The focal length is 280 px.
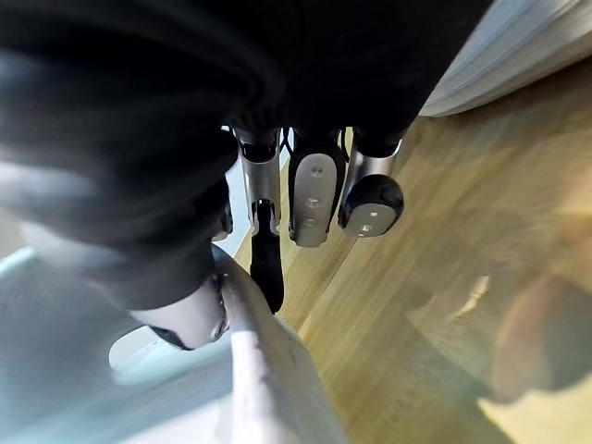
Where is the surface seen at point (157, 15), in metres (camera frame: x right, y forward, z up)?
(-0.015, 0.032, 0.025)

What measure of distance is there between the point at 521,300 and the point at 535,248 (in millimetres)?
20

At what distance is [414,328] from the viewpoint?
0.132 metres

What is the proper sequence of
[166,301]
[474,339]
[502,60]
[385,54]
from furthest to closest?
[502,60] > [474,339] > [166,301] > [385,54]

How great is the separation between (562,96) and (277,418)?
0.546ft

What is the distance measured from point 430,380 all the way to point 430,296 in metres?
0.037

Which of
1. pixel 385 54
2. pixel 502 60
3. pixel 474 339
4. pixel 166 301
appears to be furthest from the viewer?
pixel 502 60

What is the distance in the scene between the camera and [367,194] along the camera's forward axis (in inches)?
4.23

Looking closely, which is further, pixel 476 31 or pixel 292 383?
pixel 476 31

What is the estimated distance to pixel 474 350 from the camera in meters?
0.104

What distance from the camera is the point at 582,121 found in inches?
4.14

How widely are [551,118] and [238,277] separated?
0.146 meters

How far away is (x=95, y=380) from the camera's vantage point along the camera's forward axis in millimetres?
94

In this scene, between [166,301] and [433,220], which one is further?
[433,220]

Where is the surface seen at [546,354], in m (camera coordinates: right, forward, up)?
(0.079, 0.084, -0.038)

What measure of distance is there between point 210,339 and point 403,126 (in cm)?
9.1

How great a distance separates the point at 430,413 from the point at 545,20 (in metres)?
0.158

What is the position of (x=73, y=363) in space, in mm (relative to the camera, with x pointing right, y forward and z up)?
(-72, 93, -44)

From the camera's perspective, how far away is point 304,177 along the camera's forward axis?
0.102m

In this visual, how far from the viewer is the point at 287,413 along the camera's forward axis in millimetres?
73

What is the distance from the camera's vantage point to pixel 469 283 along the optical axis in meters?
0.117

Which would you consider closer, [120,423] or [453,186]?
[120,423]

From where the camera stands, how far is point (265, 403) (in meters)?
0.072
